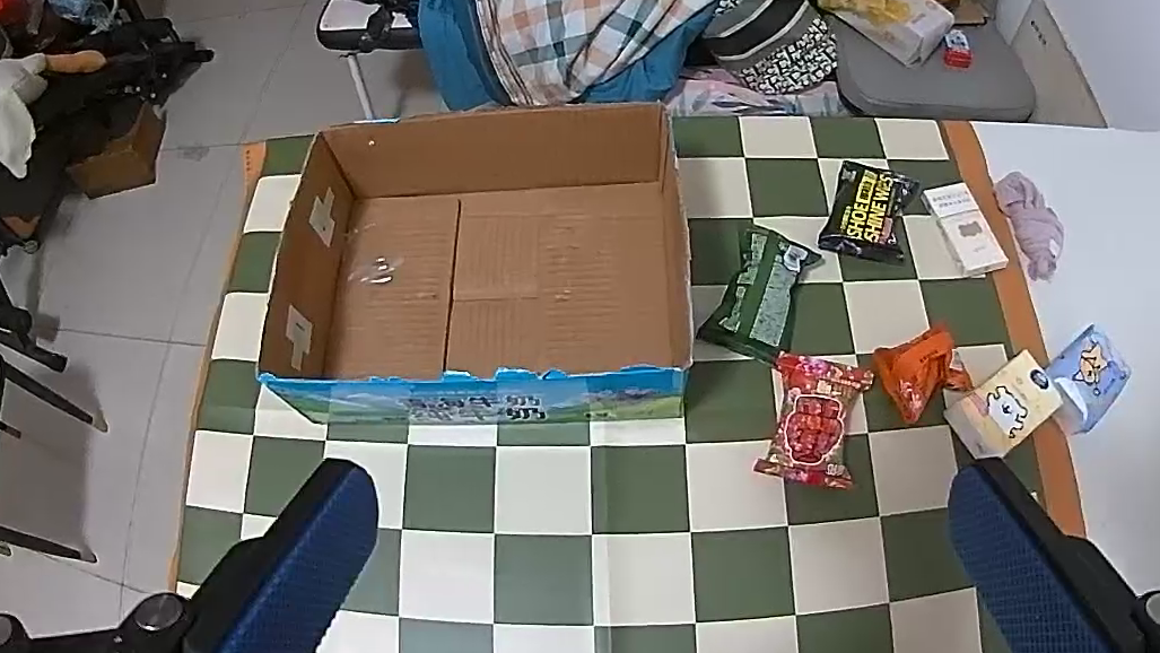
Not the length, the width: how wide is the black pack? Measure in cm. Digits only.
7.3
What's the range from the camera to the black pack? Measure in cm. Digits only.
66.2
